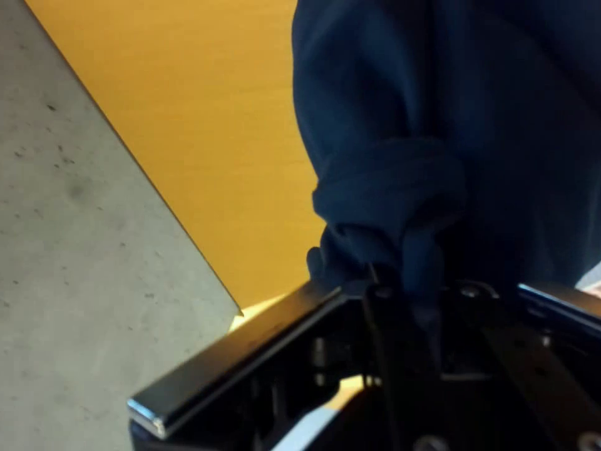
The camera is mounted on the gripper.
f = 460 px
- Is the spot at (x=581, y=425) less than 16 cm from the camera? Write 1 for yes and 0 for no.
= 1
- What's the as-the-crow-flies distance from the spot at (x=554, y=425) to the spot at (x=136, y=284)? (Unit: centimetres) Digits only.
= 69.8
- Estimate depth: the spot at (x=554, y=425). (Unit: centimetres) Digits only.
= 7.2
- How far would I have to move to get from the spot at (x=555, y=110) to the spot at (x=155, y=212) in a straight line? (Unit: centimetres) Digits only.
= 66.9
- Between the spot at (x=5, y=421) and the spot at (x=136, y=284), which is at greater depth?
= spot at (x=136, y=284)
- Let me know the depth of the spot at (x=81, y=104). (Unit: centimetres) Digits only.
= 62.7
